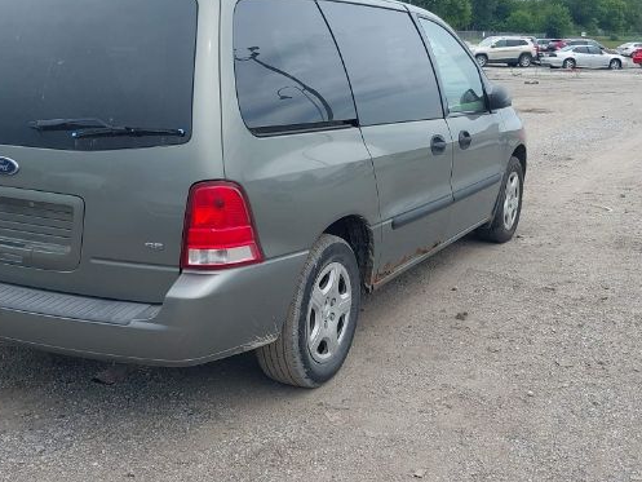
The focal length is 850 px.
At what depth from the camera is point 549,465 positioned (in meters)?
3.54

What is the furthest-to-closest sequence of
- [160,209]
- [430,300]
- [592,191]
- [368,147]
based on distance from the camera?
[592,191] → [430,300] → [368,147] → [160,209]

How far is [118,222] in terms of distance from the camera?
136 inches

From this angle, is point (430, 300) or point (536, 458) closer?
point (536, 458)

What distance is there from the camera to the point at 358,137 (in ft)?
14.3

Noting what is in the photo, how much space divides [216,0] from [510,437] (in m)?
2.30

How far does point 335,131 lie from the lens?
4197mm

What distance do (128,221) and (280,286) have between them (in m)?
0.73

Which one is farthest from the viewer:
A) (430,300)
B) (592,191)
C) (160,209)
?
(592,191)

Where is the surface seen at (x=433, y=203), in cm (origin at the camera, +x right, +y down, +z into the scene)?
(69, -23, 521)

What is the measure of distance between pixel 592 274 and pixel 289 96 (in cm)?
334

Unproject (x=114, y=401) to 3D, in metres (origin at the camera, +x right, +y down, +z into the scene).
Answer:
(-0.97, 0.76, 4.04)

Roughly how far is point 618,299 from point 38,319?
3.86 metres

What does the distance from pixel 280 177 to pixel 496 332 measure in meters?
2.01

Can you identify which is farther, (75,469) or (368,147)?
(368,147)

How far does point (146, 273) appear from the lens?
3480 millimetres

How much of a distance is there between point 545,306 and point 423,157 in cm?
138

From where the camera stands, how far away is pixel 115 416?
3.90 m

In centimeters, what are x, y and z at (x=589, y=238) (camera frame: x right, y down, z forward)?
(236, -2, 740)

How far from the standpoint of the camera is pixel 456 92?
5.79 m

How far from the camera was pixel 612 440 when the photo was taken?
3.76 meters

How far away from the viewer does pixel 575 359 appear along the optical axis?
465 cm

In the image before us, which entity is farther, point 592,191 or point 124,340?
point 592,191
